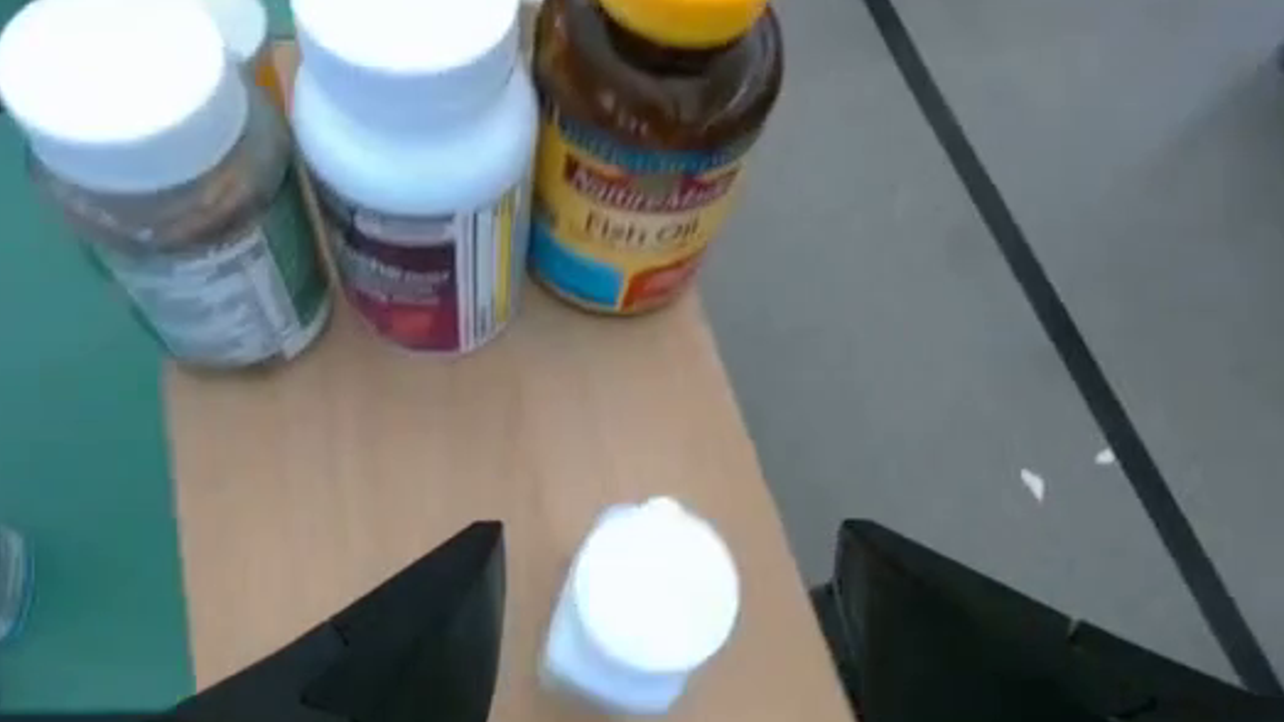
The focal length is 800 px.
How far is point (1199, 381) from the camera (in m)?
1.559
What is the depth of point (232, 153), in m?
0.197
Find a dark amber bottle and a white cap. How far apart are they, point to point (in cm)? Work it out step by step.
Dark amber bottle: pixel (656, 42), depth ≈ 20.4 cm
White cap: pixel (116, 79), depth ≈ 17.9 cm
Offset across the image ≈ 12.6 cm
Depth offset = 20.4 − 17.9 = 2.5 cm
Total distance = √(offset across the image² + depth offset²) = √(12.6² + 2.5²) = 12.8 cm
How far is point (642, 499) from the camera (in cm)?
28.1
